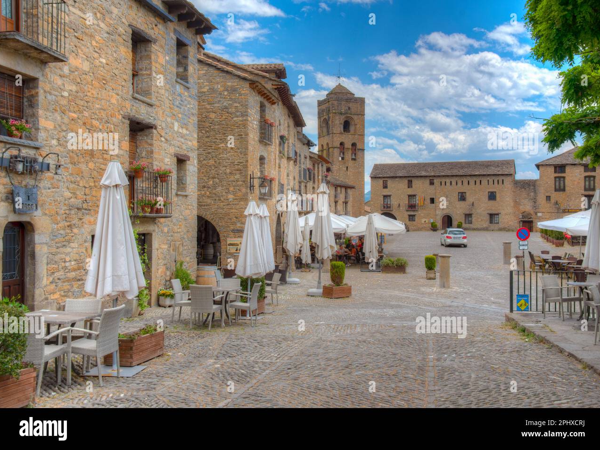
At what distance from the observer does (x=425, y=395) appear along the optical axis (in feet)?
19.3

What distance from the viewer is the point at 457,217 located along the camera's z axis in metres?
62.3

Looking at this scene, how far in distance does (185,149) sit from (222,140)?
500cm

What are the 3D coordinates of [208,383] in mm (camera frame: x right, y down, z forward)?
(-1212, 2106, 6408)

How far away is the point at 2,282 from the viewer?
8.46m

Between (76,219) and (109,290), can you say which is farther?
(76,219)

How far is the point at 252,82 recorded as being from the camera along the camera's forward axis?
19696 millimetres

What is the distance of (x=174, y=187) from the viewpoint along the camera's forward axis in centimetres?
1449

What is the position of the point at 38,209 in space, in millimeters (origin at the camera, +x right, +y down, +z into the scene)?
(-4901, -283, 9069)

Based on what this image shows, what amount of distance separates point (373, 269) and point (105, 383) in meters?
17.0

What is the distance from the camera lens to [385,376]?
6624mm

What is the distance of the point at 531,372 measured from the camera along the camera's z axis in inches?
266

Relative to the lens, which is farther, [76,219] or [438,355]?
[76,219]

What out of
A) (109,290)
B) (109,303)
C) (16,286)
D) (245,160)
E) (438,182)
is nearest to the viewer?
(109,290)

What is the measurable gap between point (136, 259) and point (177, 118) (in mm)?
7708

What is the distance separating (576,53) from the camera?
761 cm

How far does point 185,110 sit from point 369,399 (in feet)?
39.4

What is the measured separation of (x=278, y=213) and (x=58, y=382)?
63.4ft

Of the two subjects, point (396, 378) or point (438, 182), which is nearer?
point (396, 378)

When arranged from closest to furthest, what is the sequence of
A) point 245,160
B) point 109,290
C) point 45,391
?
point 45,391
point 109,290
point 245,160

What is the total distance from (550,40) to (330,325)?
21.9 feet

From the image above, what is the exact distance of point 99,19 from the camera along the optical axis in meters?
11.0

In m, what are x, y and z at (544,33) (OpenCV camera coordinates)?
(3.75, -2.95, 7.40)
